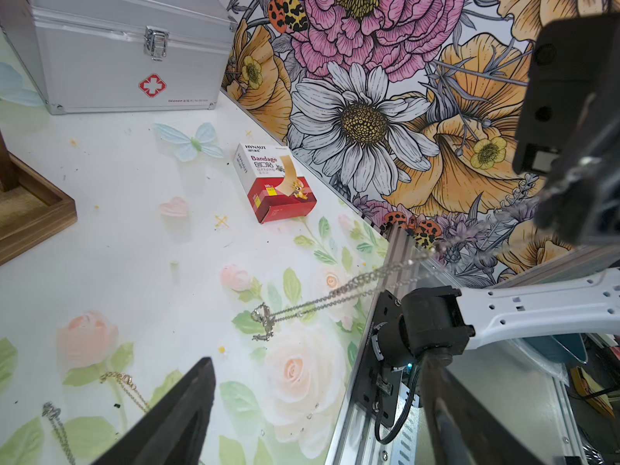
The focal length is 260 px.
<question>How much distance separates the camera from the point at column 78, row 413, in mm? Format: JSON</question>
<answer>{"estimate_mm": 240}</answer>
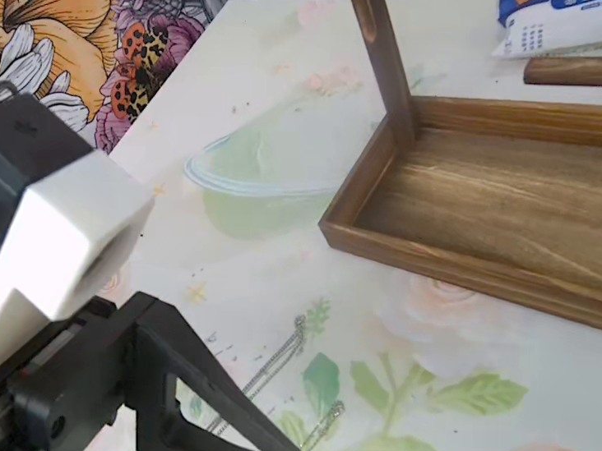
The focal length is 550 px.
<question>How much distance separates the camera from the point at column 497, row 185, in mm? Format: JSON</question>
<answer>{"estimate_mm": 531}</answer>
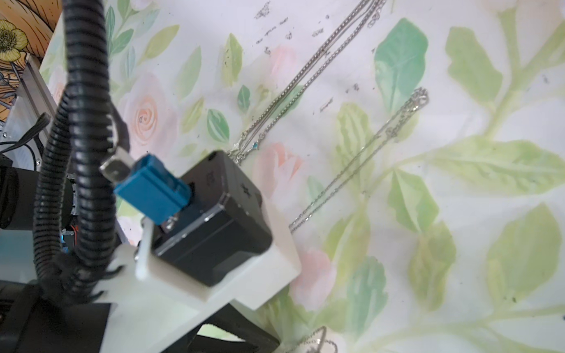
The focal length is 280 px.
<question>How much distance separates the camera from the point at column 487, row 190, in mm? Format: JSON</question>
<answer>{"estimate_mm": 144}</answer>
